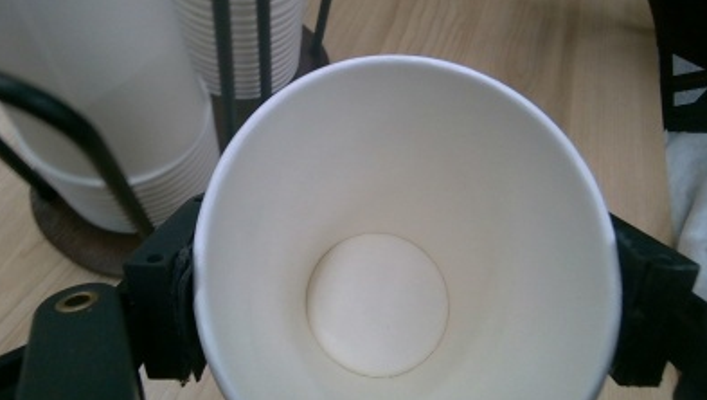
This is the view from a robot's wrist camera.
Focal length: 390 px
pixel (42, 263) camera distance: 18 centimetres.
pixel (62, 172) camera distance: 14 centimetres.
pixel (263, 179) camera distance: 8 centimetres.
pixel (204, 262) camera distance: 7 centimetres.
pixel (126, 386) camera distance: 5 centimetres.
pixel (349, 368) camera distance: 11 centimetres.
